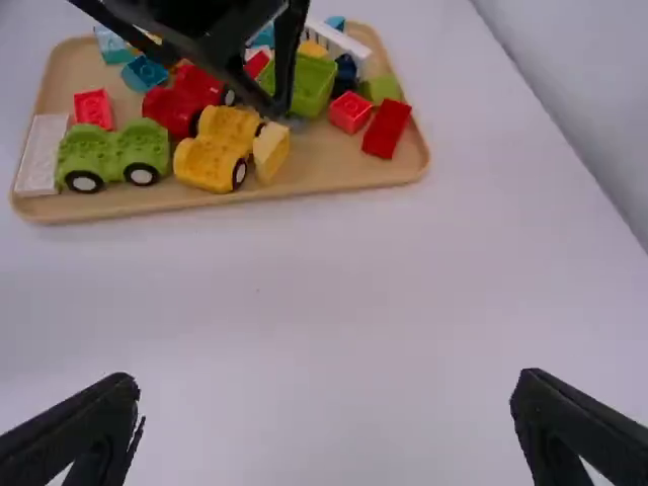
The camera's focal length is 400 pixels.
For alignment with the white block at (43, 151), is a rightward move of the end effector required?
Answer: no
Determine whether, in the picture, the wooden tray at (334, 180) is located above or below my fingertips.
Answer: The wooden tray at (334, 180) appears above the fingertips in the picture.
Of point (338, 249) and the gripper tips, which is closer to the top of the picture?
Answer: Point (338, 249) is closer to the top edge than the gripper tips.
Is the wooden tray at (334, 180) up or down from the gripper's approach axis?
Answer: To aim directly at the wooden tray at (334, 180), the end effector must shift, in its own frame, down.
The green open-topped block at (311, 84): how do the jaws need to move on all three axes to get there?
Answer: The green open-topped block at (311, 84) is 1.6cm to the left, 4.7cm up and 35.8cm forward.
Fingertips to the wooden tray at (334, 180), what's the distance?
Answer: The wooden tray at (334, 180) is 29.7cm away.
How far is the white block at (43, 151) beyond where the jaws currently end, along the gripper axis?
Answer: Something like 29.3cm.
